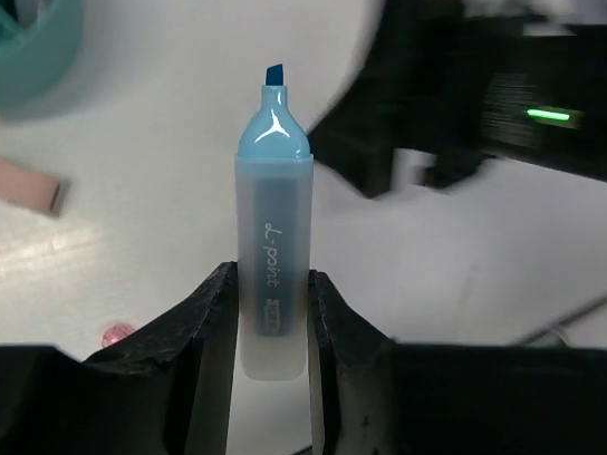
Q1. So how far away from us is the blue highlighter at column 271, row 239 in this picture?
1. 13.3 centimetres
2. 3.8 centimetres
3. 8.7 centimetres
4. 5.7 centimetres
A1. 1

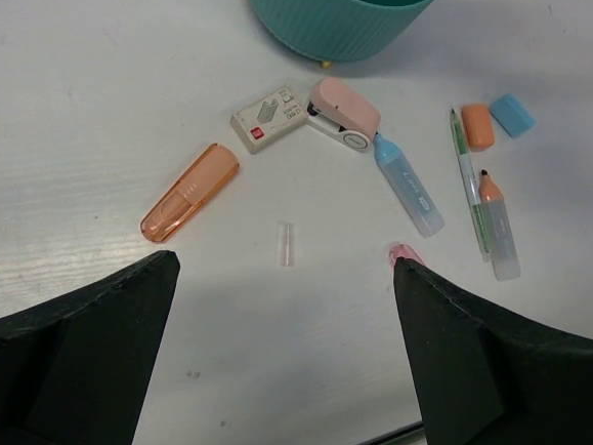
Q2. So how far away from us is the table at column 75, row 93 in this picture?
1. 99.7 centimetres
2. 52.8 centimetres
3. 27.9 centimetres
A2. 3

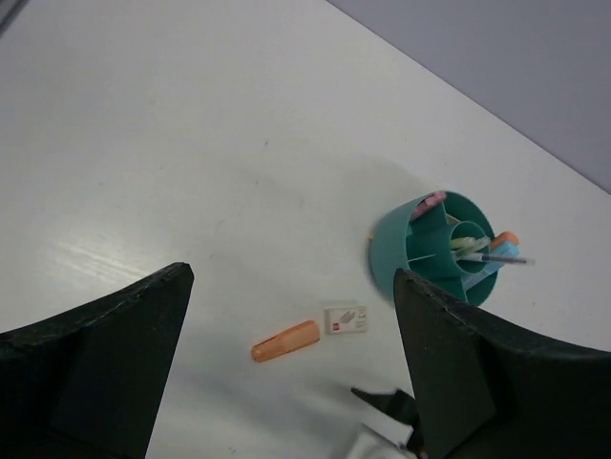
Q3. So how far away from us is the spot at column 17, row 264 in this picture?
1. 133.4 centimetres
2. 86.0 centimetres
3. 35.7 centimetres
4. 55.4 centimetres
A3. 3

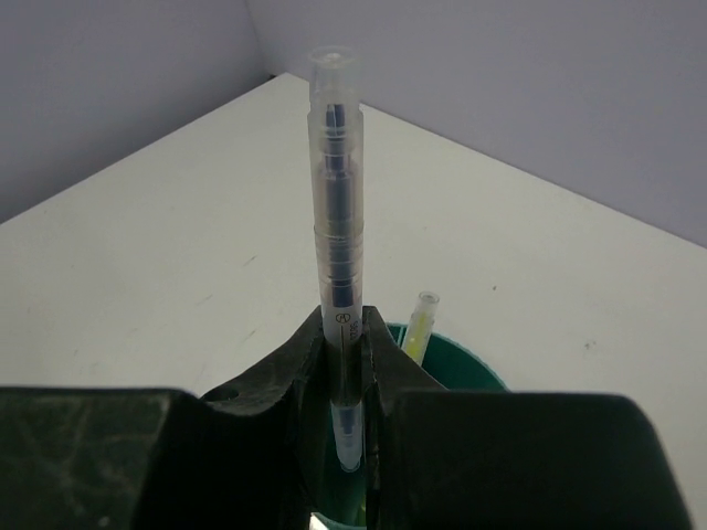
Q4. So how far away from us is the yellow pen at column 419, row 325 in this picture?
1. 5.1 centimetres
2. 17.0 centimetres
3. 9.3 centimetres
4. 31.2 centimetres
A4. 2

